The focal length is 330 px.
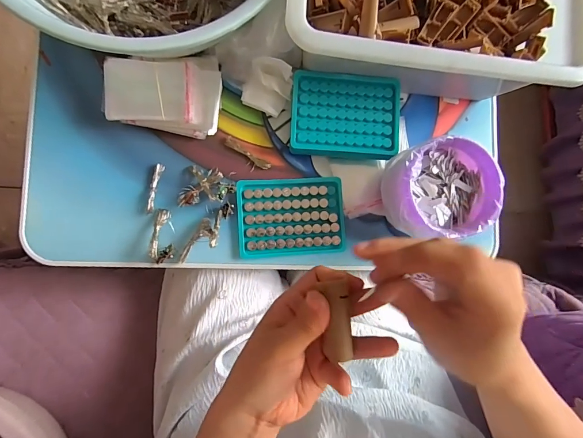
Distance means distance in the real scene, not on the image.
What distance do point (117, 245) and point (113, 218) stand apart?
0.032 meters

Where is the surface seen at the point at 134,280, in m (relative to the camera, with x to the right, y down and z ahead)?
(-0.226, 0.088, 0.476)

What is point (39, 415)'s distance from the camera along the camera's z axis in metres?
0.398

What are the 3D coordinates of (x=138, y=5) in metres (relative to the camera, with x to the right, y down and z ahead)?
(-0.172, -0.241, 0.373)

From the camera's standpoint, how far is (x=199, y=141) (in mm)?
398

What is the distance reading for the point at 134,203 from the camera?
393mm

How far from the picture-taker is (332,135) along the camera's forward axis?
396 millimetres

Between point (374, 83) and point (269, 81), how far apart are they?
0.129m

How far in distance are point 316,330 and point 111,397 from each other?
0.373 metres

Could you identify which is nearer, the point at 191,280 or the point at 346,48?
the point at 346,48

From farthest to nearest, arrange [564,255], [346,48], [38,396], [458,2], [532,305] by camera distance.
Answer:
[564,255] > [532,305] > [38,396] > [458,2] > [346,48]

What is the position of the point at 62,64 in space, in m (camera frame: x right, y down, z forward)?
(-0.270, -0.183, 0.390)

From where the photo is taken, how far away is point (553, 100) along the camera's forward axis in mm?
952

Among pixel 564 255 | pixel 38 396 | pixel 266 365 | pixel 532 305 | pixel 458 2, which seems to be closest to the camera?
pixel 266 365

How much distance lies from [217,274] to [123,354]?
0.177m

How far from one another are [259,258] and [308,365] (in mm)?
186

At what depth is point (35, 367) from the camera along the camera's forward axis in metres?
0.422

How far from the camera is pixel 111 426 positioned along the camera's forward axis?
0.420 meters

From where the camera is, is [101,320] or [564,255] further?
[564,255]

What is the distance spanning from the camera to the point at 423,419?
1.176 ft

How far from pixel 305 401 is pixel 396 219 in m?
0.227

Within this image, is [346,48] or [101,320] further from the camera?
[101,320]

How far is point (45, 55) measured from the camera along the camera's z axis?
0.386 m
